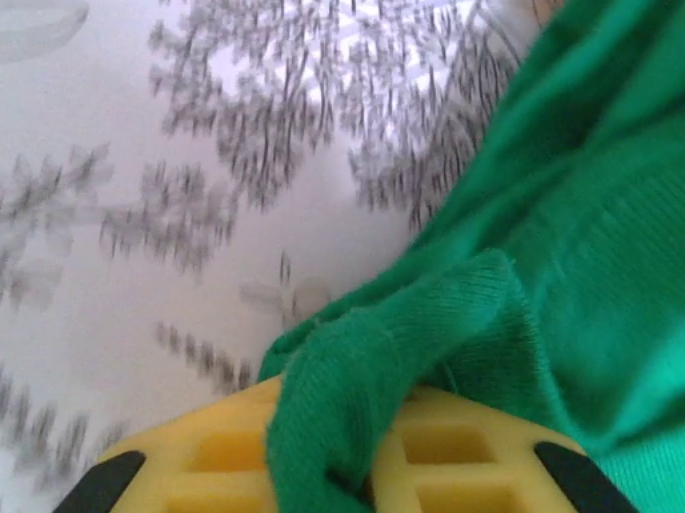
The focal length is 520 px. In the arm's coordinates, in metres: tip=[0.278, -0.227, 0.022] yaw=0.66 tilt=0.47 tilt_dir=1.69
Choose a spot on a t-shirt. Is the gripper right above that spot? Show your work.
T-shirt: at (624, 215)
Where the gripper would land: (338, 390)
Gap right in the picture: about 0.045 m
Gap up in the picture: about 0.031 m
Picture right, in the arm's axes = (cos(yaw), sin(yaw)) = (cos(0.66), sin(0.66)) = (0.790, 0.613)
Picture up, in the arm's axes = (-sin(yaw), cos(yaw)) = (-0.613, 0.790)
Move = gap right * picture right + gap up * picture up = 0.045 * (0.790, 0.613) + 0.031 * (-0.613, 0.790) = (0.017, 0.052) m
Target = tip + move = (0.278, -0.227) + (0.017, 0.052) = (0.295, -0.175) m
Distance to move = sqrt(0.017^2 + 0.052^2) = 0.055 m
Lined up (within 0.02 m)? 0.055 >= 0.02, so no
